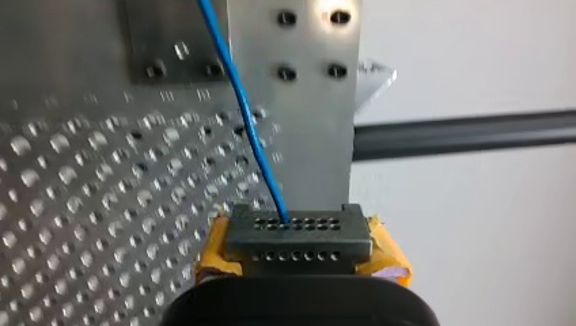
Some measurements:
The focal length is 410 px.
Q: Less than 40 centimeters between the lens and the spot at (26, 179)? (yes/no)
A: yes
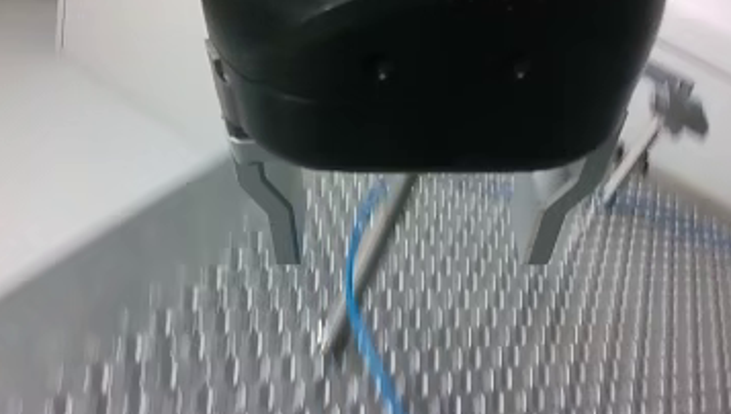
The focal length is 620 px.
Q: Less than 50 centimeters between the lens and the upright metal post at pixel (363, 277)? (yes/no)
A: yes
